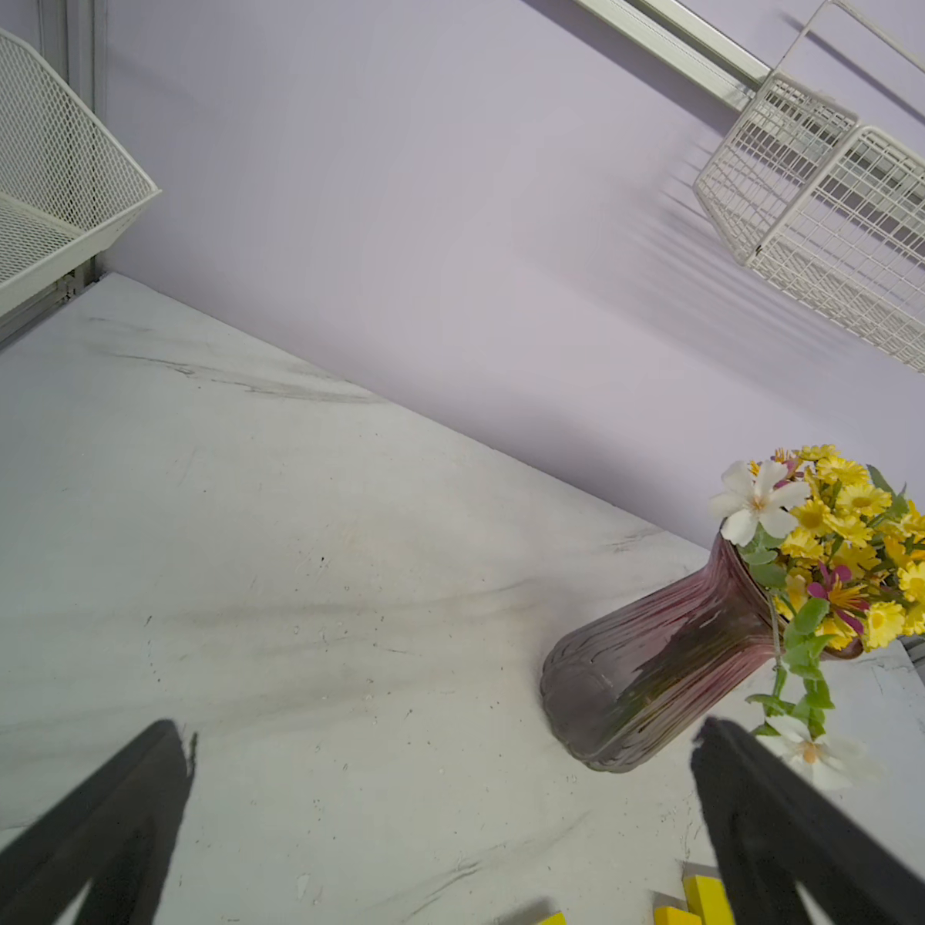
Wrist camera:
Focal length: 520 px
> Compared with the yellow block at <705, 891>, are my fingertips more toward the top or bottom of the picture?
Top.
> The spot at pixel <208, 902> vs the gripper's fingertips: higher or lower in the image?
Lower.
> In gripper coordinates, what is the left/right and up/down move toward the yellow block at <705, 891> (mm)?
Right 192 mm; down 360 mm.
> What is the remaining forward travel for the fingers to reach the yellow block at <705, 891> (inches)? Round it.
Roughly 6 in.
